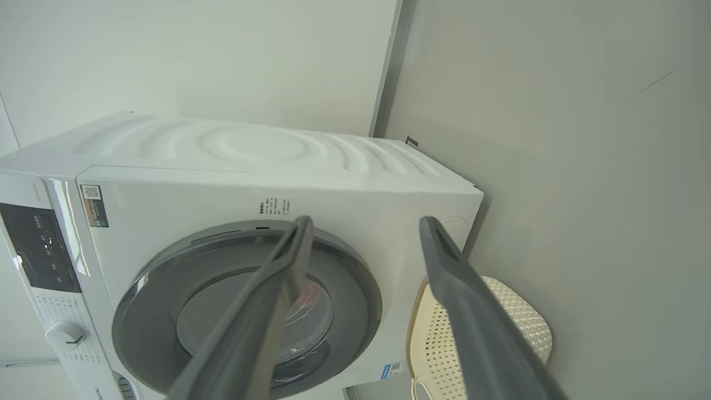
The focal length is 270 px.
> How far off is the surface at [41, 244] from whoever took this picture? Don't use digits.
Thirty-two centimetres.
> What's the camera depth reading for the surface at [303, 166]? Don't use digits.
Forty-two centimetres.
> Tell me the distance between the surface at [303, 166] and the surface at [41, 244]. Don't use digits.
Thirty-four centimetres.
